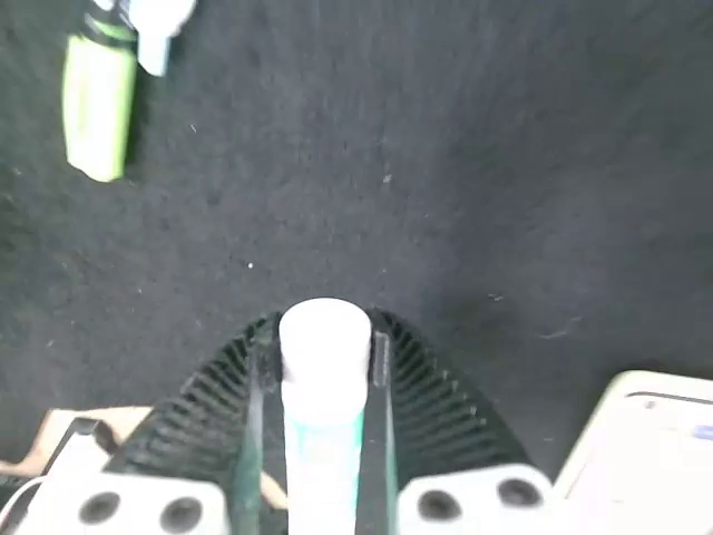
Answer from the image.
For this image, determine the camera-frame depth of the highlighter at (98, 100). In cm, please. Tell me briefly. It's roughly 14.5 cm from the lens.
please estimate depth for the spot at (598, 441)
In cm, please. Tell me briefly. That's 20.0 cm.
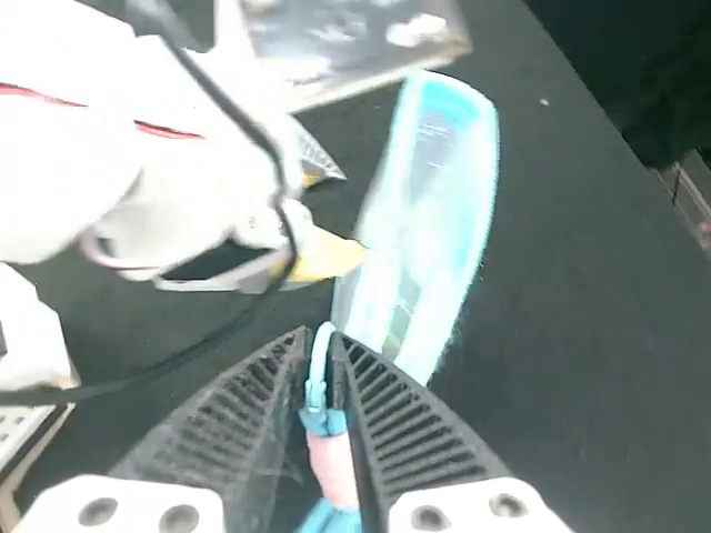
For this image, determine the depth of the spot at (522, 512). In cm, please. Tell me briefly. It's roughly 7.7 cm from the lens.
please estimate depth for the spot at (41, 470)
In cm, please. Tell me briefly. That's 28.9 cm.
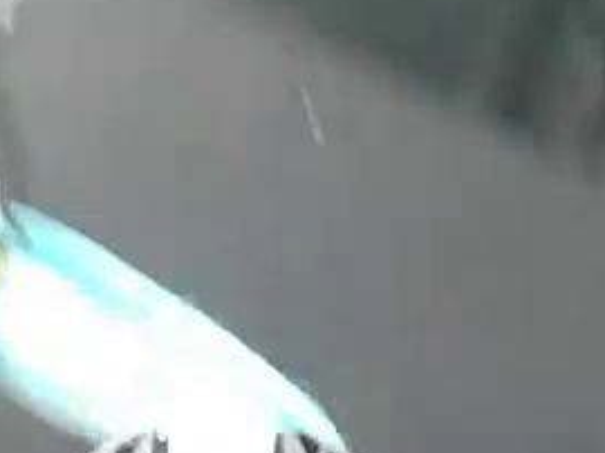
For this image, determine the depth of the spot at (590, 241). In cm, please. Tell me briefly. It's roughly 49.7 cm from the lens.
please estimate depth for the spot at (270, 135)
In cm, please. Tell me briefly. That's 51.8 cm.
